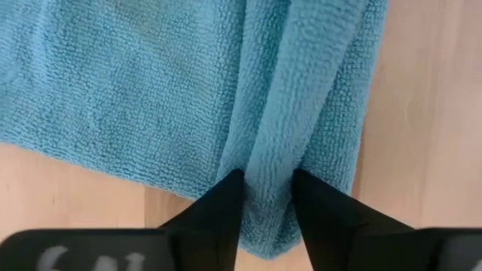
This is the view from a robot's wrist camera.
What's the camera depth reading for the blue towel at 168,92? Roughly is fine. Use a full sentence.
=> Relative to the camera, the blue towel at 168,92 sits at a depth of 111 millimetres.
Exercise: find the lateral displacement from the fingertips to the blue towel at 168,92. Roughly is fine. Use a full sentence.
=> The sideways correction needed to align the end effector with the blue towel at 168,92 is 44 millimetres to the left.
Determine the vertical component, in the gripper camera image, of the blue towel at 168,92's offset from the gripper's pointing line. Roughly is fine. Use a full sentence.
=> From the hand camera's perspective, the blue towel at 168,92 is offset from the gripper centerline by 37 millimetres up.
